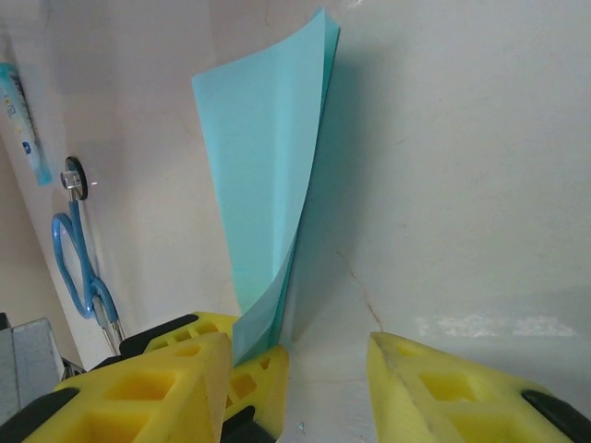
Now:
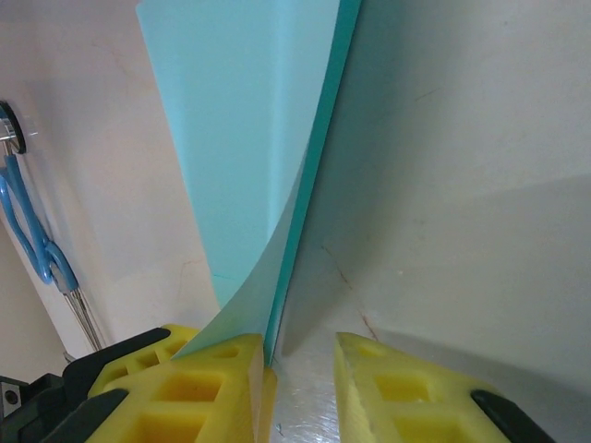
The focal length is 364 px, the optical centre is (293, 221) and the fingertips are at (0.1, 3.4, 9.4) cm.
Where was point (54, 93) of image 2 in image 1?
[122, 149]
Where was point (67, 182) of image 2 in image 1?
[122, 221]
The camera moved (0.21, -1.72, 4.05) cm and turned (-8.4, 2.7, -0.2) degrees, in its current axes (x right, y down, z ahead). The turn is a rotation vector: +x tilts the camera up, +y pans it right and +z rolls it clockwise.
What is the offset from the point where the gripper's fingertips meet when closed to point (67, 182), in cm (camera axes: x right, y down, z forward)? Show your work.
Match in image 1: (122, 221)
Lens distortion: small
Without the rotation = (122, 221) rotated by (8.4, -2.7, 0.2) degrees = (99, 166)
Disparity in x = 99 - 67 = 32 px
Pixels from centre = 99 - 293 = -194 px
Depth = (focal length · move right - pixels from centre · move ahead) / disparity = (364 · 0.21 - (-194) · 4.05) / 32 = (76.44 - (-785.7)) / 32 = 862.14 / 32 = 26.9 cm
Right of the camera ≈ -16.9 cm
Down from the camera ≈ -2.9 cm
From the fingertips = (right, down, depth) - fingertips = (-16.9, -2.9, 26.9) - (0.1, 3.4, 9.4) = (-17.0, -6.3, 17.5) cm
Would closing now pinch that exact spot? no
